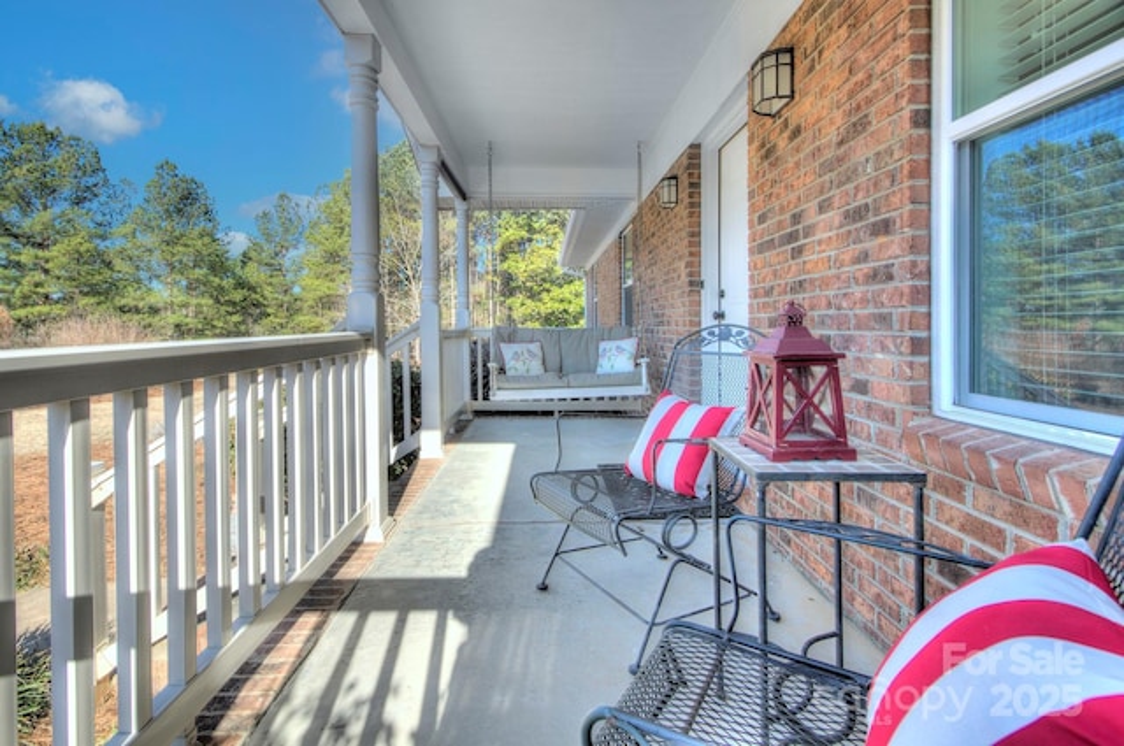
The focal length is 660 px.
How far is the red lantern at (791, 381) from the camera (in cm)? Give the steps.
Edges: (793, 300), (793, 461)
Real span ≈ 38.6 cm
Apparent span = 461 - 300 = 161 px
Distance = focal length · real span / apparent span = 660 · 38.6 / 161 = 158.2 cm
